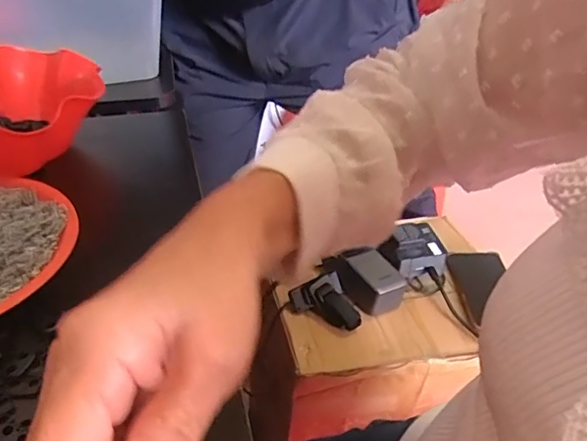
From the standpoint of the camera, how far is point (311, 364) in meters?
0.63

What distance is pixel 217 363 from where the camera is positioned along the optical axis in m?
0.17

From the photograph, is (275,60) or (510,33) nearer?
(510,33)

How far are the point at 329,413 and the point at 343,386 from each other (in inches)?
2.05

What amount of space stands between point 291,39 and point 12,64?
0.36 metres

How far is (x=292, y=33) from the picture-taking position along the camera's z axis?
0.72 meters

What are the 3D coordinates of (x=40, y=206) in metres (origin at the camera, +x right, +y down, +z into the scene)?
(-0.193, -0.011, 0.366)

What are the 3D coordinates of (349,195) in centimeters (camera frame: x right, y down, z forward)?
(2.9, -1.2, 29.0)

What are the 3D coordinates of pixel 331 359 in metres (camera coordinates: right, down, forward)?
(0.045, 0.178, 0.636)

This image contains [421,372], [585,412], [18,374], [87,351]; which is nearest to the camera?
[87,351]

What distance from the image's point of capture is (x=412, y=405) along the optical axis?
0.69 metres

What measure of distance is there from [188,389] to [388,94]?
0.23m

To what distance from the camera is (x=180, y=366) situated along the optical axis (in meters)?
0.16

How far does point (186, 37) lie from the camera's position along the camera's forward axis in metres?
0.73

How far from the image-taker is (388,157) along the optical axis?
29.9cm

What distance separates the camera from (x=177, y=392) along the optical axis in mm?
157

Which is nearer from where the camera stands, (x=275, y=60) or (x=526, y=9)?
(x=526, y=9)

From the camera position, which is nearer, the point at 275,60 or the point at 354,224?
the point at 354,224

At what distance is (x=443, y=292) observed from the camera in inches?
29.82

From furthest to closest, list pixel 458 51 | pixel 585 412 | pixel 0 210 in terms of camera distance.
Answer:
pixel 0 210 → pixel 458 51 → pixel 585 412

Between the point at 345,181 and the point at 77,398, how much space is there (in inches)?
7.41

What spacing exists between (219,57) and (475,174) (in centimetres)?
52.1

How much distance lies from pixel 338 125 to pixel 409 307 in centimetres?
48.9
